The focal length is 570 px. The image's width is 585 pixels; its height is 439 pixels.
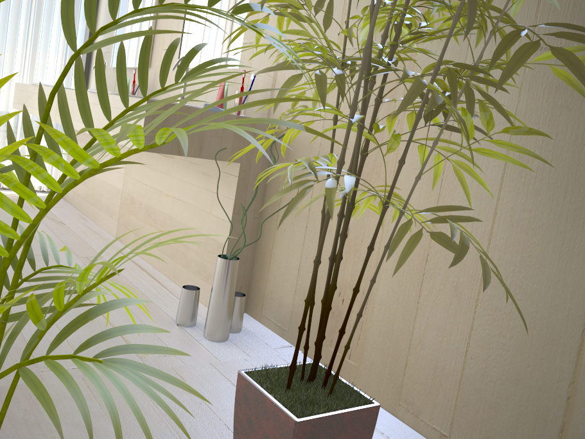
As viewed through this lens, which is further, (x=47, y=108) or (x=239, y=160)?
(x=239, y=160)

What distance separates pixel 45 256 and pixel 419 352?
1.09 metres

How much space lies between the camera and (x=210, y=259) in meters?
2.29

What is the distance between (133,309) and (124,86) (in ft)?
4.93

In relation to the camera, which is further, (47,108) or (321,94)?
(321,94)

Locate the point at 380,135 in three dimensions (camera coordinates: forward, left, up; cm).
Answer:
(174, -27, 26)

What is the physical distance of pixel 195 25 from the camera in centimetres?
282

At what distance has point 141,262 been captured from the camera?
9.12 feet

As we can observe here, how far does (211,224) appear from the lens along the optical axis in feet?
7.53

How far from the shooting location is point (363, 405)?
108cm

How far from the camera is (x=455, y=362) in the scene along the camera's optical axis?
1496 millimetres

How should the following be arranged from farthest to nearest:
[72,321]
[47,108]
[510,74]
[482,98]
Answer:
[482,98] → [510,74] → [72,321] → [47,108]

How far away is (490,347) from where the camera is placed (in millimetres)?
1414

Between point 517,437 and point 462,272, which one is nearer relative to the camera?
point 517,437

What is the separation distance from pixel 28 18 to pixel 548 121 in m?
3.63

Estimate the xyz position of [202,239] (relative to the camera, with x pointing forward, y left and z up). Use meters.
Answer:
(2.35, 0.37, -0.08)

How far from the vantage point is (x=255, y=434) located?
108 centimetres

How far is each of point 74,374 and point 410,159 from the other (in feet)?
3.64

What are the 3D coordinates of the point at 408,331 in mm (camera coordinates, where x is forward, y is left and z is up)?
(1625, -327, -315)

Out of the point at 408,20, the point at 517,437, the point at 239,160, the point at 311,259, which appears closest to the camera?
the point at 408,20

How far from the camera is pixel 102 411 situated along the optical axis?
1.41 metres

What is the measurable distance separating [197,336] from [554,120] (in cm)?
131

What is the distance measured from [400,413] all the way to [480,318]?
1.30 feet
